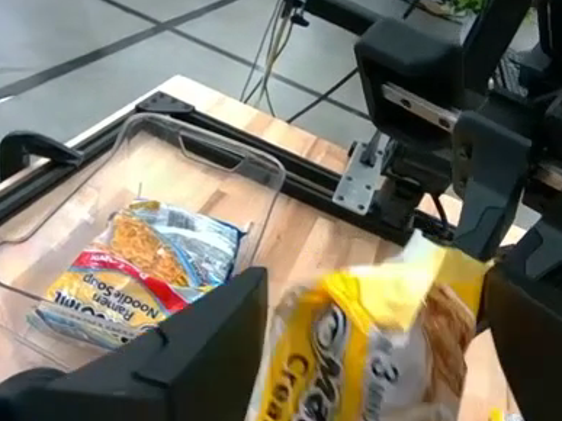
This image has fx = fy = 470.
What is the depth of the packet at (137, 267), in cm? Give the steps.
Physical size ~ 17.7 cm
Opposite edges: (45, 328), (213, 219)
Size in the image = sqrt((213 - 45)**2 + (328 - 219)**2) = 200 px
Distance from the camera = focal length * physical size / size in the image = 470 * 17.7 / 200 = 41.6 cm
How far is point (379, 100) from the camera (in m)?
0.219
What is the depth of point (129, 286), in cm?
37.6
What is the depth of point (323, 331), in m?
0.115
